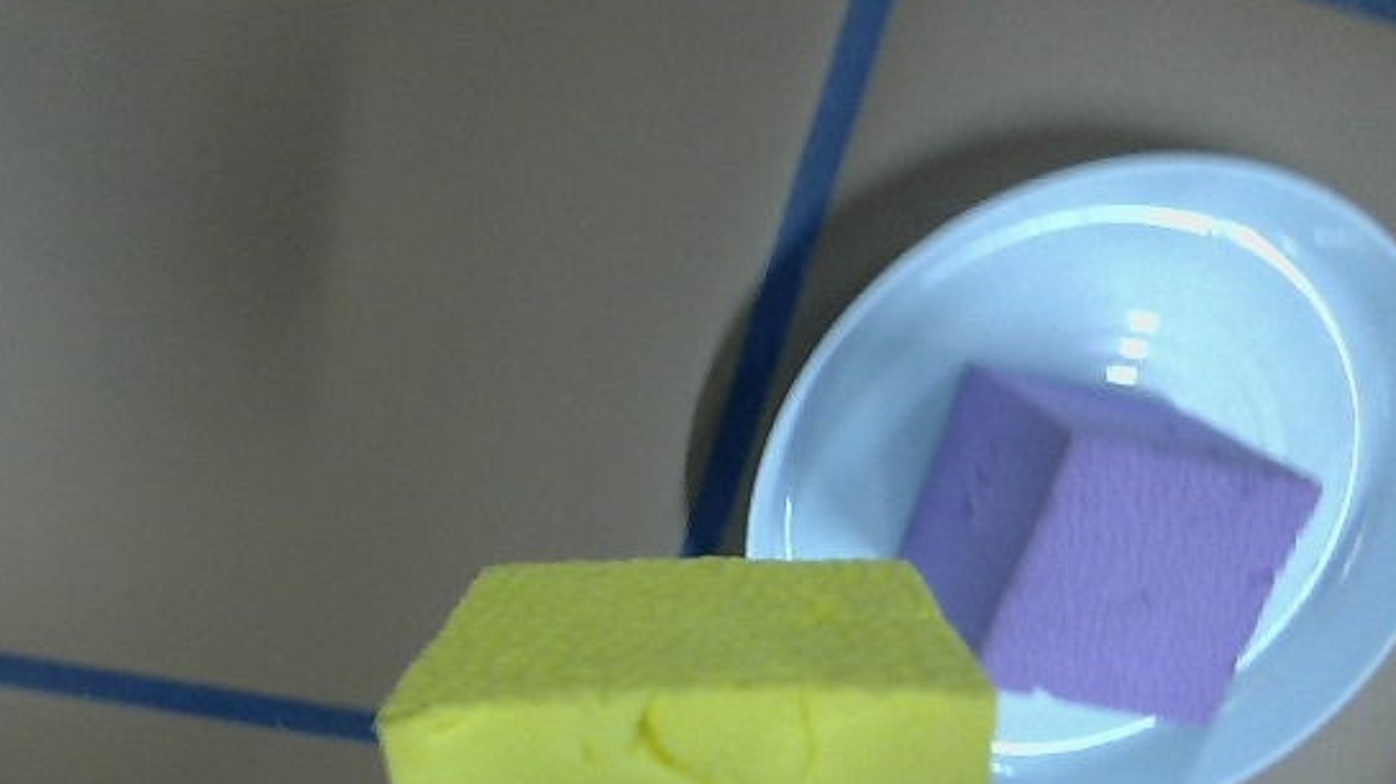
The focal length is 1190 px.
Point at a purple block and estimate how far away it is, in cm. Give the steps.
Pixel: (1100, 539)
Endpoints: (930, 472), (1254, 626)
Size in pixels = sqrt((1254 - 930)^2 + (626 - 472)^2) = 359 px
Physical size ≈ 8.1 cm
Distance = focal length * physical size / size in pixels = 1190 * 8.1 / 359 = 26.8 cm
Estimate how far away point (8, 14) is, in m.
0.25
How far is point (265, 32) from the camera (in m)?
0.26
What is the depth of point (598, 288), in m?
0.28
